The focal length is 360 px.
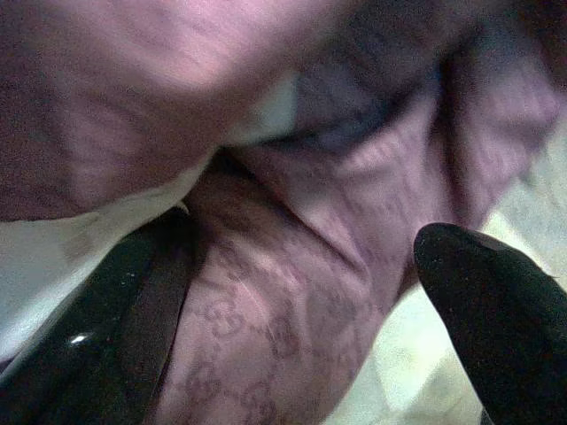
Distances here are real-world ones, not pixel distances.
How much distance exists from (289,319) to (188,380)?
31 millimetres

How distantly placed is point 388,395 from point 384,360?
0.046m

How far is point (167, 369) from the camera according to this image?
0.263 ft

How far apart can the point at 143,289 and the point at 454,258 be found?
68mm

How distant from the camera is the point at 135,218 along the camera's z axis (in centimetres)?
7.2

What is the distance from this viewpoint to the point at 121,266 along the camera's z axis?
6.9 centimetres

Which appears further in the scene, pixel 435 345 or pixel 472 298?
pixel 435 345

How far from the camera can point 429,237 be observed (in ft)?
0.309

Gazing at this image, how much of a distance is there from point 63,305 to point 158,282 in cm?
1.7

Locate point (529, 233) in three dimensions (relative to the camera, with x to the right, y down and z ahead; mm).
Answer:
(451, 38, 660)

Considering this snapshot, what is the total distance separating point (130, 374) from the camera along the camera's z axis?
0.065m

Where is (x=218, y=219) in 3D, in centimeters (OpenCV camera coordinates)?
(-1.9, 0.2, 10.3)

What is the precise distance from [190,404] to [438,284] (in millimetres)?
68

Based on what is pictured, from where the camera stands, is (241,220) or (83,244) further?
(241,220)

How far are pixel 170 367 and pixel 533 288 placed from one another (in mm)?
76

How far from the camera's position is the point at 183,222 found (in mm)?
80

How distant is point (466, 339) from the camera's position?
8.0cm

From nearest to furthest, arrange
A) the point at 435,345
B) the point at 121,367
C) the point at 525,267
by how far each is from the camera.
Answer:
the point at 121,367
the point at 525,267
the point at 435,345

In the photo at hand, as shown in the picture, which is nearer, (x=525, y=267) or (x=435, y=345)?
(x=525, y=267)

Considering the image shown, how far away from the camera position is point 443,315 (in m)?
0.106

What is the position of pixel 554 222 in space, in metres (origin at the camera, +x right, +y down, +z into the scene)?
(0.511, 0.019, 0.679)

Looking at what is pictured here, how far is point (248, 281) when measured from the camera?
10.0 centimetres

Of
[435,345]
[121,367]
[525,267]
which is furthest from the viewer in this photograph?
[435,345]
